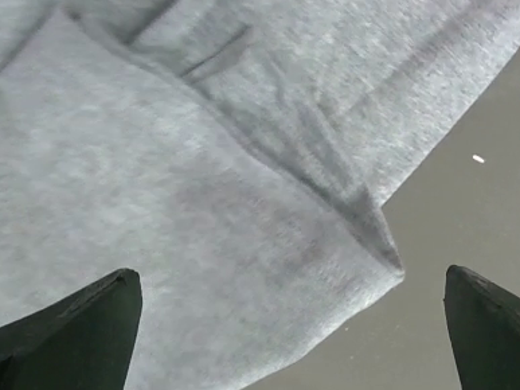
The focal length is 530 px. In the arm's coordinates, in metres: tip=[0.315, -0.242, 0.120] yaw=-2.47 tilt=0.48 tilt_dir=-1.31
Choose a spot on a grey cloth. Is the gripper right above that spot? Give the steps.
Grey cloth: pixel (212, 141)
Spot straight below the gripper: (252, 177)
Offset right in the picture: about -0.015 m
Offset up in the picture: about 0.016 m
Picture right, in the arm's axes = (cos(yaw), sin(yaw)) = (cos(-2.47), sin(-2.47)) = (-0.783, -0.622)
Picture up, in the arm's axes = (-sin(yaw), cos(yaw)) = (0.622, -0.783)
Move = offset right * picture right + offset up * picture up = -0.015 * (-0.783, -0.622) + 0.016 * (0.622, -0.783) = (0.022, -0.003) m
Target = tip + move = (0.315, -0.242) + (0.022, -0.003) = (0.337, -0.245) m
Distance to move = sqrt(0.022^2 + (-0.003)^2) = 0.022 m
Lined up (within 0.02 m)? 0.022 >= 0.02, so no
